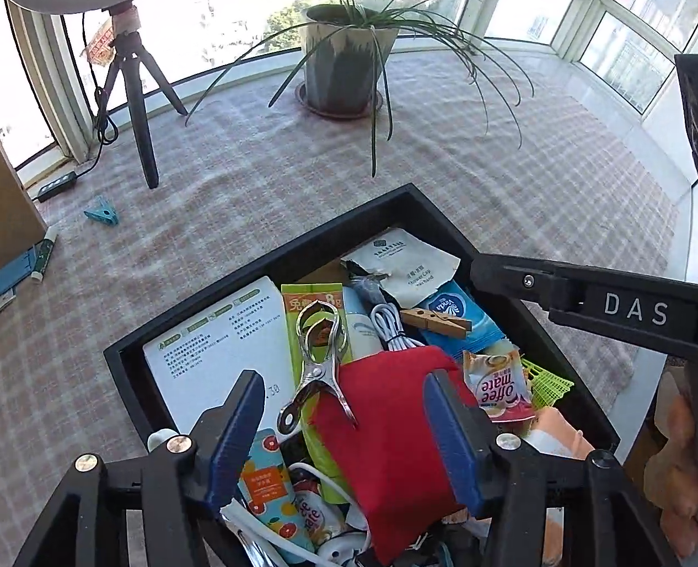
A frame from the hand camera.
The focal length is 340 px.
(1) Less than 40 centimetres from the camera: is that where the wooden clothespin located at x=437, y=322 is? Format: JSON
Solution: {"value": true}
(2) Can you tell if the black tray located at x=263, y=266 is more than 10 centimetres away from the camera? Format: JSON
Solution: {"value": true}
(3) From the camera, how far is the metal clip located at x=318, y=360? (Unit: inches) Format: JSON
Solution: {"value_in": 8.9}
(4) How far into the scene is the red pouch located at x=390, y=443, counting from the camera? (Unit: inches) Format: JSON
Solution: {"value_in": 7.2}
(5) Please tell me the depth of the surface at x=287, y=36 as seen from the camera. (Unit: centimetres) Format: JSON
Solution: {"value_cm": 52.0}
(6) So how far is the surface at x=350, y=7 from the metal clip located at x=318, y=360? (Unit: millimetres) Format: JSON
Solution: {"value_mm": 470}
